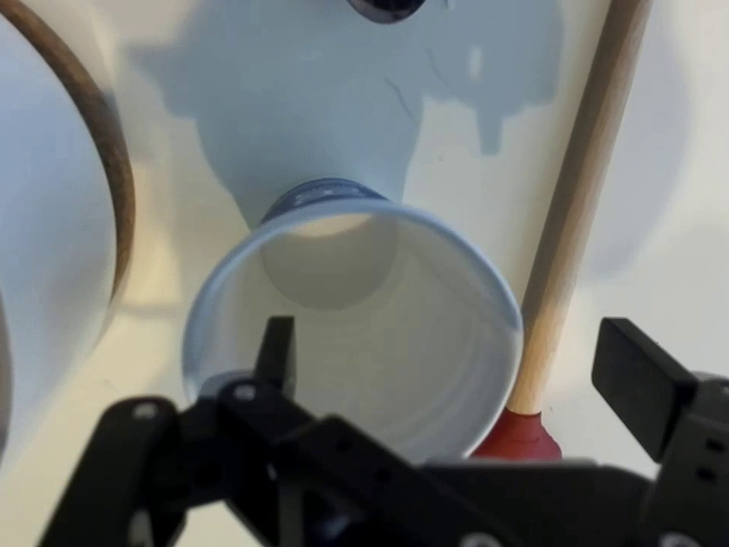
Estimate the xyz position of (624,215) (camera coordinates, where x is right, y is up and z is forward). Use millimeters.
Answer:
(120, 27, 264)

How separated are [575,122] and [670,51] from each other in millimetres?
47

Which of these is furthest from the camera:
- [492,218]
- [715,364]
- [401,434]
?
[715,364]

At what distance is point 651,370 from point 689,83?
6.66 inches

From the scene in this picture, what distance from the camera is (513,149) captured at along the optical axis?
0.809 feet

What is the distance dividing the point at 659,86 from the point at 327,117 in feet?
0.468

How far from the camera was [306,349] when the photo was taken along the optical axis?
9.41 inches

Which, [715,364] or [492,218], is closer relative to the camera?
[492,218]

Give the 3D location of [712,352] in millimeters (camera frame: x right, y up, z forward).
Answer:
(179, -41, 296)

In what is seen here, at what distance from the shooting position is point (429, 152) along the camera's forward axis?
243mm

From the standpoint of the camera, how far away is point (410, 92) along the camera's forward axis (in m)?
0.233

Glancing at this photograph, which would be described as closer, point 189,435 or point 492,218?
point 189,435

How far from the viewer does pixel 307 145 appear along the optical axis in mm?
235

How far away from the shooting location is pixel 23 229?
0.131m

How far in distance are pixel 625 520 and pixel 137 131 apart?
0.704ft

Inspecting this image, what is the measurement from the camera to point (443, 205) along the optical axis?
252 mm

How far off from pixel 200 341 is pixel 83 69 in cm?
13.5

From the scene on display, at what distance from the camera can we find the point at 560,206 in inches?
10.10

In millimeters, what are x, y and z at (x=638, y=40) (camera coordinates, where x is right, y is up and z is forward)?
(111, 95, 233)

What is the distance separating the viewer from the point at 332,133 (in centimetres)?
23.5

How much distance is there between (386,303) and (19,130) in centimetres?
15.8

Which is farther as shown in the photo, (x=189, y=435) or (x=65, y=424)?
(x=65, y=424)

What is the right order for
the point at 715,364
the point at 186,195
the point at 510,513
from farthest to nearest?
the point at 715,364, the point at 186,195, the point at 510,513
